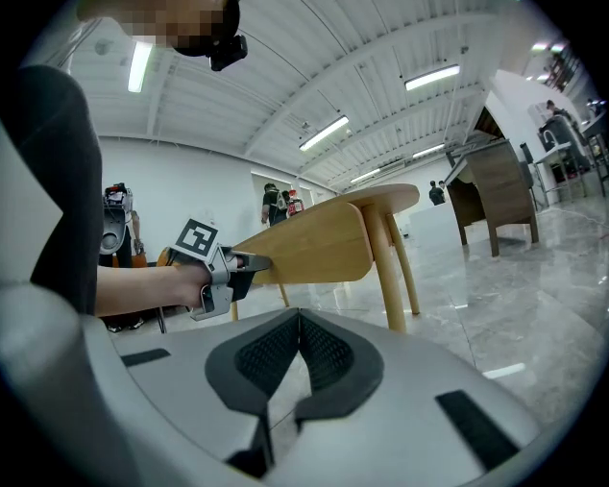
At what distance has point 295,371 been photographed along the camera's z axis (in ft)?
1.291

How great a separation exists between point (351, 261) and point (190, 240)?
241mm

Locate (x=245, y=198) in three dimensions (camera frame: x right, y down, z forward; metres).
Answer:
(-1.254, -0.957, 2.883)

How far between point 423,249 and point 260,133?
11.366 ft

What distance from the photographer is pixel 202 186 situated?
2.187 m

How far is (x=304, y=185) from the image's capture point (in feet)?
15.735

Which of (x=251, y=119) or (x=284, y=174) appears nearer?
(x=251, y=119)

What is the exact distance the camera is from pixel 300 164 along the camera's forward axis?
4073 mm

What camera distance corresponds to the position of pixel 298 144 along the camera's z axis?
123.44 inches

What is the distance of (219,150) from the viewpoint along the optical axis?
238.0 centimetres

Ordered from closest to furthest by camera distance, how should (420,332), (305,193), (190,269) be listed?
(190,269), (420,332), (305,193)

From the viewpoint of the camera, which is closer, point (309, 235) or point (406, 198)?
point (309, 235)

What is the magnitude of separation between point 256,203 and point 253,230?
0.669 m

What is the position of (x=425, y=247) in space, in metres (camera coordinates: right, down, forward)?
(1.880, 0.068, 1.897)

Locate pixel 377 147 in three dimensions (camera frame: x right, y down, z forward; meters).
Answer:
(2.243, -2.949, 3.719)

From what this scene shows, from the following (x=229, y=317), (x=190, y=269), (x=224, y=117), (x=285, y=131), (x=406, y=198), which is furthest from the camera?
(x=285, y=131)

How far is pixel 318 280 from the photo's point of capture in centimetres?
24.7

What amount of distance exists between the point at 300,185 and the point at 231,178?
2.457 m

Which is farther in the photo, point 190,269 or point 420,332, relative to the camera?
point 420,332

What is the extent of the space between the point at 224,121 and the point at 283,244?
10.184 feet

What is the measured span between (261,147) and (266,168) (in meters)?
0.679

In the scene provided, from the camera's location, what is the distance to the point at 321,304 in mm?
944

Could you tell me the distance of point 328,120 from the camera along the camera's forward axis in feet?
8.212
